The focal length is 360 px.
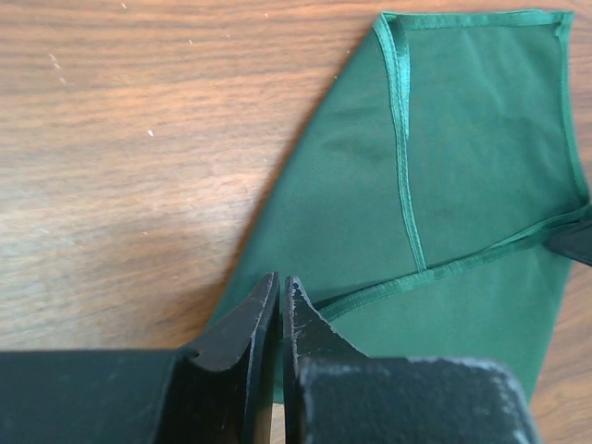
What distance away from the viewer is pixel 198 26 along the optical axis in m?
0.184

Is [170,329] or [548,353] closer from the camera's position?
[170,329]

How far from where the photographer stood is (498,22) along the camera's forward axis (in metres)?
0.264

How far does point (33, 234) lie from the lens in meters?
0.154

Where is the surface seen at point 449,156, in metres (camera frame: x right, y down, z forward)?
(0.099, -0.046, 0.242)

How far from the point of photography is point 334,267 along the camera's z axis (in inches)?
8.10

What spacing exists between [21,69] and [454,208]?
24.7 cm

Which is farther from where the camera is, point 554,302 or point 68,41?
point 554,302

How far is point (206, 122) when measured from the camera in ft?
0.603

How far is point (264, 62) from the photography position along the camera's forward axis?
0.197 metres

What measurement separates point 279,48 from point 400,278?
152 millimetres

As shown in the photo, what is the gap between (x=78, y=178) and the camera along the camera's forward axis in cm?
16.2

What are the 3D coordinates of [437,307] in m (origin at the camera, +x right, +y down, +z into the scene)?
(0.087, 0.053, 0.232)

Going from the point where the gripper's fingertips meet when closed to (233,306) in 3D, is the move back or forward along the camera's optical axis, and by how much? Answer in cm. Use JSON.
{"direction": "back", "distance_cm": 4.2}

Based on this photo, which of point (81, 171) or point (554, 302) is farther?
point (554, 302)

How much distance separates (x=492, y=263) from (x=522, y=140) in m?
0.098

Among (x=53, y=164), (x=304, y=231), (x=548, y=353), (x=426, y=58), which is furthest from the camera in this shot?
(x=548, y=353)

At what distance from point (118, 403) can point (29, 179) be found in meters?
0.156

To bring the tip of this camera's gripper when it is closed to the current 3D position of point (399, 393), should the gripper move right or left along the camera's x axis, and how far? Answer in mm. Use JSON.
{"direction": "right", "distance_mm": 17}

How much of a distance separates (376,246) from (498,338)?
0.119m

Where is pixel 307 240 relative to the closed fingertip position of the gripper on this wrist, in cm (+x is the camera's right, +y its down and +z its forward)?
(1.1, -1.6, 5.1)

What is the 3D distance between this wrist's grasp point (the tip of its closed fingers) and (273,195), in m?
0.061

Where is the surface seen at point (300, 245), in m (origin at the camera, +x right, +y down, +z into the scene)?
(-0.001, 0.011, 0.197)

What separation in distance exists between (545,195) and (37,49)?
332 mm

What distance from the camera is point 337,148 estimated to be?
0.689 feet

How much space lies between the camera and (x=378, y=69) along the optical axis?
0.222 m

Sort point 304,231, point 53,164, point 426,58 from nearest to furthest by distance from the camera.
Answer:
point 53,164 < point 304,231 < point 426,58
